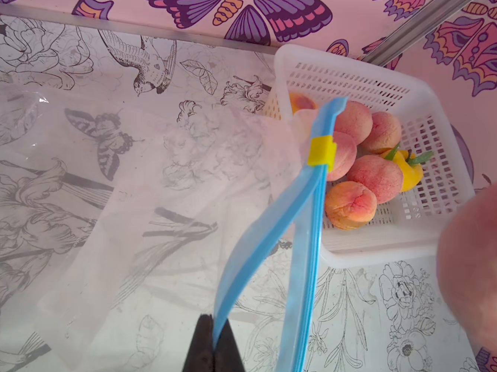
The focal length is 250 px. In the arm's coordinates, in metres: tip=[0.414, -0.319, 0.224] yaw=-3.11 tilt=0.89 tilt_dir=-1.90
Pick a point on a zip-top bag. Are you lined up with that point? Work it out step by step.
Zip-top bag: at (101, 202)
Where the gripper would land if lowered straight down: (140, 300)
Offset right in the picture ~ -0.053 m
Offset up in the picture ~ 0.100 m
Picture right, in the arm's axes = (cos(yaw), sin(yaw)) = (cos(-3.11), sin(-3.11)) = (-1.000, -0.032)
Picture up, in the arm's axes = (-sin(yaw), cos(yaw)) = (0.032, -1.000)
Move = offset right * picture right + offset up * picture up = -0.053 * (-1.000, -0.032) + 0.100 * (0.032, -1.000) = (0.056, -0.098) m
Target = tip + move = (0.414, -0.319) + (0.056, -0.098) = (0.470, -0.417) m
Distance to move = sqrt(0.056**2 + (-0.098)**2) = 0.113 m
Lined up (within 0.02 m)? 0.113 >= 0.02, so no
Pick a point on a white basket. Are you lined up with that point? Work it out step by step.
White basket: at (371, 255)
Where the gripper would land if lowered straight down: (140, 300)
Offset right in the picture ~ 0.236 m
Offset up in the picture ~ 0.043 m
Picture right, in the arm's axes = (cos(yaw), sin(yaw)) = (cos(-3.11), sin(-3.11)) = (-1.000, -0.032)
Picture up, in the arm's axes = (-sin(yaw), cos(yaw)) = (0.032, -1.000)
Move = offset right * picture right + offset up * picture up = 0.236 * (-1.000, -0.032) + 0.043 * (0.032, -1.000) = (-0.235, -0.051) m
Target = tip + move = (0.414, -0.319) + (-0.235, -0.051) = (0.179, -0.370) m
Distance to move = sqrt((-0.235)**2 + (-0.051)**2) = 0.240 m
Lined up (within 0.02 m)? 0.240 >= 0.02, so no
